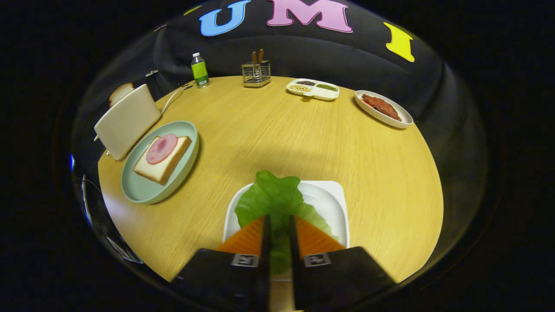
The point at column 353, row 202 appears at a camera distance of 17 centimeters.
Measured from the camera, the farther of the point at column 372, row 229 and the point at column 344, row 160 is the point at column 344, row 160.
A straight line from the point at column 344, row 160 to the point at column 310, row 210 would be 11 centimeters long.
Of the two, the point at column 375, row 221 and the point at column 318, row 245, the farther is the point at column 375, row 221.
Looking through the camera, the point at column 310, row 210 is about 15 centimeters away.
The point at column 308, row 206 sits 15 centimeters from the camera.
